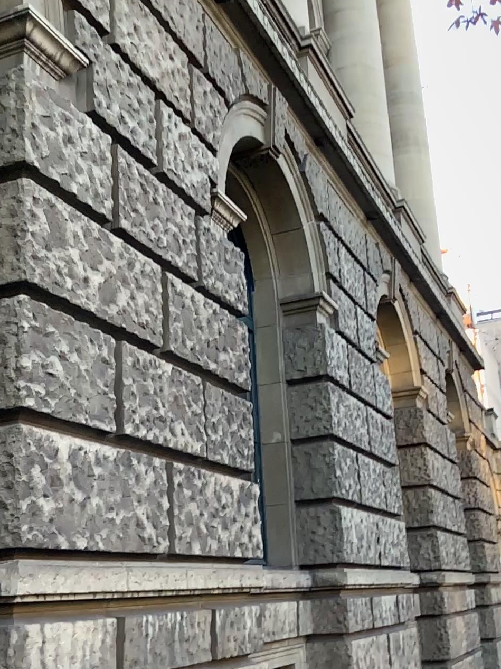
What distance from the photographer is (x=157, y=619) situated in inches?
145

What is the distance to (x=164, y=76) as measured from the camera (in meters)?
4.84

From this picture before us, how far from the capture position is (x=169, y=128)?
4750 millimetres

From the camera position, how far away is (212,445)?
4.53 meters

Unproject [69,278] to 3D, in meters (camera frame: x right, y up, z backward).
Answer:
(-0.76, 0.23, -3.56)

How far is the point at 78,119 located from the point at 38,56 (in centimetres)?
32

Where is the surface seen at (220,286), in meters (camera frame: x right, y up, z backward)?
(-0.18, 0.28, -5.00)

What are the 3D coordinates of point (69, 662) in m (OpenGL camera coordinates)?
(-0.68, -1.24, -3.13)

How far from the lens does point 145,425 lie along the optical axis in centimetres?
389

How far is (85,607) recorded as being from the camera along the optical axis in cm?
323

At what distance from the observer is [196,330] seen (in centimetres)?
459

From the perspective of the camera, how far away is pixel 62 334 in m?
3.47

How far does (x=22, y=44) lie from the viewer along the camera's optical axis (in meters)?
3.66
